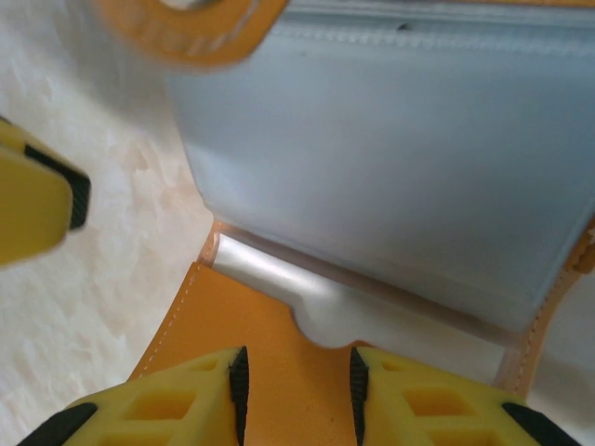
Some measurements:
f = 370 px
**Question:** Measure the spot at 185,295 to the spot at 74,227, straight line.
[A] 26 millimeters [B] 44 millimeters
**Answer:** B

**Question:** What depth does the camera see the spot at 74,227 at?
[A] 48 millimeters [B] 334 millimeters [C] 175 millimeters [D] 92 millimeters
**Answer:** D

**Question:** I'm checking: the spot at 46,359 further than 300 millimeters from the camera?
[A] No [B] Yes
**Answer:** A

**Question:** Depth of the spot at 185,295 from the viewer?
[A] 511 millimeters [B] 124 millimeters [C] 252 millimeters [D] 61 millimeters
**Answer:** B

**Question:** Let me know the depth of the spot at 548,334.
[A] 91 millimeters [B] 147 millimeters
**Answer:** A

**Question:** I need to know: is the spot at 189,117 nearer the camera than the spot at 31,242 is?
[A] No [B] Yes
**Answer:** A

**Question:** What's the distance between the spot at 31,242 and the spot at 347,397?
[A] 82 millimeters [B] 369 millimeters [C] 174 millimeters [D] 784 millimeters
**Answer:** A

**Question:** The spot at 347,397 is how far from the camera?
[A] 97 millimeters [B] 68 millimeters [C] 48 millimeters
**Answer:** A

